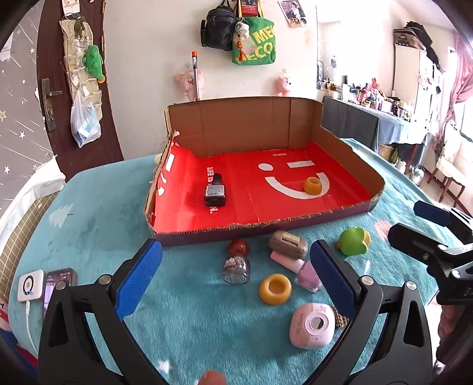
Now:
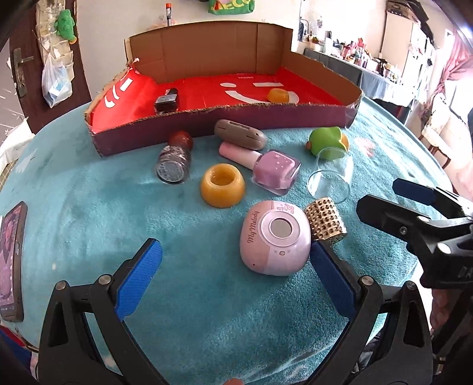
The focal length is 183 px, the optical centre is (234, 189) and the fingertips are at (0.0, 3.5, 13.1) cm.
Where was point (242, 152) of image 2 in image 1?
[289, 261]
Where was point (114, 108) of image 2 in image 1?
[165, 195]
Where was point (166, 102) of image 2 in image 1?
[216, 196]
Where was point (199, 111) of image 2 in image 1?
[256, 226]
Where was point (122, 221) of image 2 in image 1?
[195, 314]
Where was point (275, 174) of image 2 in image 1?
[314, 281]
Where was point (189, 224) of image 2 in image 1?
[252, 318]
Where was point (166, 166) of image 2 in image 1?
[232, 276]
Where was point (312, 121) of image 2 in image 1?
[342, 216]
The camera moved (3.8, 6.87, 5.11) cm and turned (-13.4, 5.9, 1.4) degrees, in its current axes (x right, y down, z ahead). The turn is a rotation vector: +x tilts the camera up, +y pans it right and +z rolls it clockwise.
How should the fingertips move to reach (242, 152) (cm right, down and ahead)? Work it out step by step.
In image 1: (289, 261)
Lens distortion: too large to triangulate
Depth by eye ≈ 16.5 cm
Right of the camera = (x - centre x) · depth / focal length = (242 - 234) · 16.5 / 183 = 0.7 cm
Down from the camera = (y - centre y) · depth / focal length = (152 - 189) · 16.5 / 183 = -3.3 cm
From the fingertips = (right, down, depth) - fingertips = (0.7, -3.3, 16.5) - (0.0, 3.5, 13.1) = (0.7, -6.8, 3.4) cm
Would closing now pinch that exact spot? no
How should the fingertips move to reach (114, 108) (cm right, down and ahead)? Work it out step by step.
In image 1: (165, 195)
Lens distortion: too large to triangulate
Depth by eye ≈ 20.5 cm
Right of the camera ≈ -17.6 cm
Down from the camera ≈ -11.8 cm
From the fingertips = (right, down, depth) - fingertips = (-17.6, -11.8, 20.5) - (0.0, 3.5, 13.1) = (-17.6, -15.3, 7.4) cm
Would closing now pinch that exact spot? no
